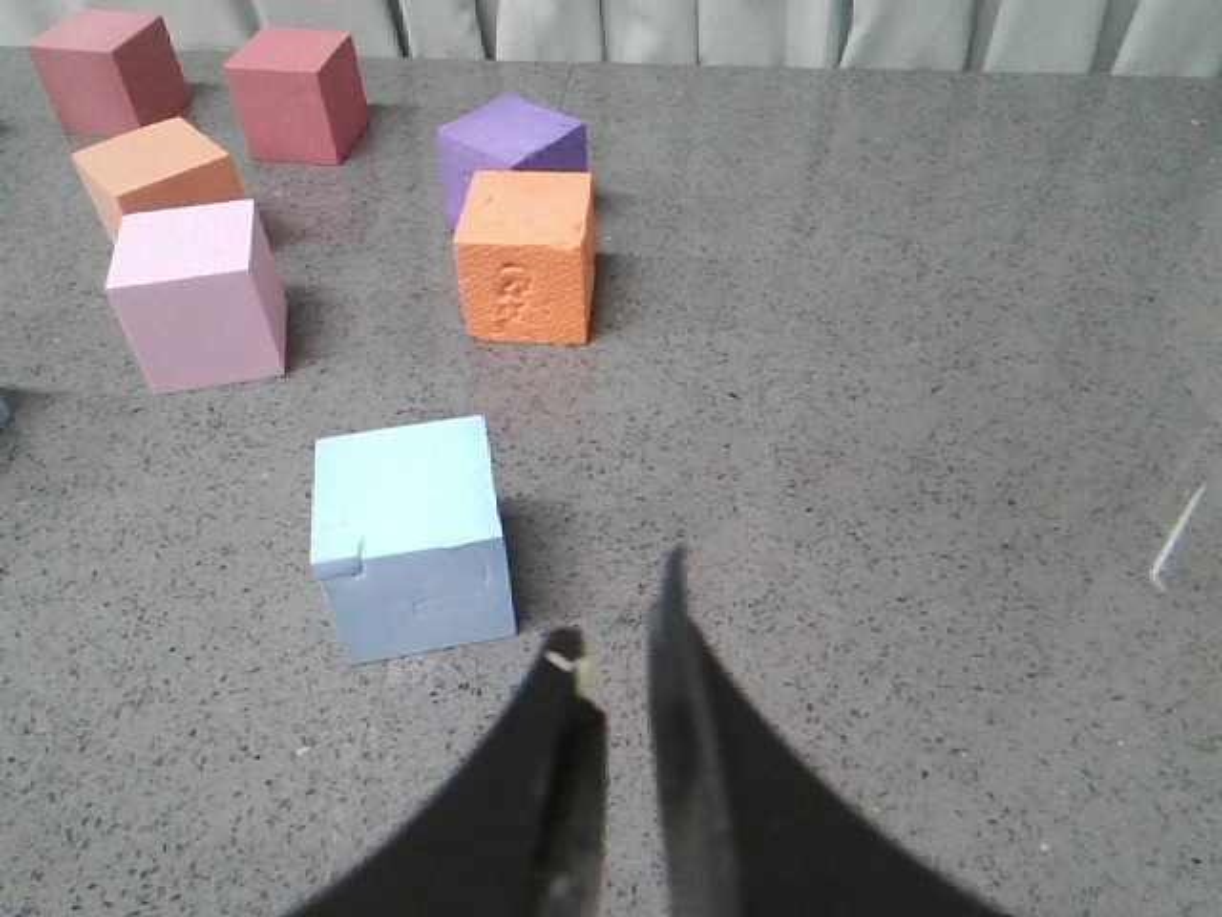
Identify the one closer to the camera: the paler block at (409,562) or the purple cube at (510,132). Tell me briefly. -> The paler block is closer.
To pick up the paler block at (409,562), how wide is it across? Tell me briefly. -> 6.1 centimeters, roughly.
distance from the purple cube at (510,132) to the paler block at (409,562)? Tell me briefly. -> Best guess: 27.8 centimeters.
